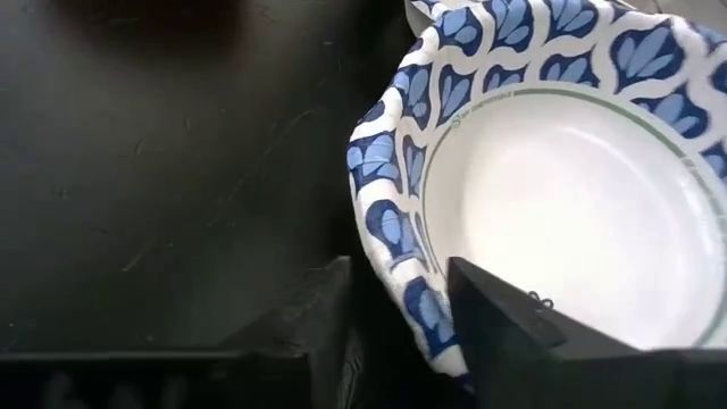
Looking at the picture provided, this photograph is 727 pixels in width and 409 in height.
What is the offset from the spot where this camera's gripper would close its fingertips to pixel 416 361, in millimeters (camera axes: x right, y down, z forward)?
(6, 31, 9)

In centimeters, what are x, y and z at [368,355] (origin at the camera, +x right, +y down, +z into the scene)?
(0.1, 4.6, 11.6)

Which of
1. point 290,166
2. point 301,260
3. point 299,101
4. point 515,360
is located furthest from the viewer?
point 299,101

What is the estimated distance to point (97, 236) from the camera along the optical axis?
0.353 ft

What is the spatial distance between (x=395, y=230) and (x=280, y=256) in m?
0.047

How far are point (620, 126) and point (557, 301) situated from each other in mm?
90

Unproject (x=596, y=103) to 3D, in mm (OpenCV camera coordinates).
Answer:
(105, -48, 167)

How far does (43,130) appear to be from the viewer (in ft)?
0.397

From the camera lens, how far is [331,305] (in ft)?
0.247

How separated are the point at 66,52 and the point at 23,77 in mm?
20

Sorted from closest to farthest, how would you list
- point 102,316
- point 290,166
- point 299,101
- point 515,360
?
point 515,360, point 102,316, point 290,166, point 299,101

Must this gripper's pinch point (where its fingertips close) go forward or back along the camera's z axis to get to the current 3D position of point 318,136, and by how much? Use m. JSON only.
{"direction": "forward", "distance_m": 0.051}

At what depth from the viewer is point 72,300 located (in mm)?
97

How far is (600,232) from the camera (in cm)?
15.5

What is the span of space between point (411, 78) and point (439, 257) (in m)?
0.061

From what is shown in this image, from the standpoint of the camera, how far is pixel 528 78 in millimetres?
161

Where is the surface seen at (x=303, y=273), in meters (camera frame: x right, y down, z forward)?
(-0.021, 0.021, 0.122)

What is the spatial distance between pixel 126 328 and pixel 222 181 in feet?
0.183

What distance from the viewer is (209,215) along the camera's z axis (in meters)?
0.123

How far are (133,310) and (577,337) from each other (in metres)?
0.107

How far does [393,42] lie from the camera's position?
0.223 meters

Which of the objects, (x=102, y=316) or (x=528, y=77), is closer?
(x=102, y=316)

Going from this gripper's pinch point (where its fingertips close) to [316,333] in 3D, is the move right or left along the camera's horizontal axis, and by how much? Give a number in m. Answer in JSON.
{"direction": "left", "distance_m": 0.019}

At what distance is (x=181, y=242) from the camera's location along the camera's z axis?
11.4cm

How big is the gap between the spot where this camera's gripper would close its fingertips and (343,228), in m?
0.035

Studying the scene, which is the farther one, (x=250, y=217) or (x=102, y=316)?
(x=250, y=217)

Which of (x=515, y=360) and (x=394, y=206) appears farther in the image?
(x=394, y=206)
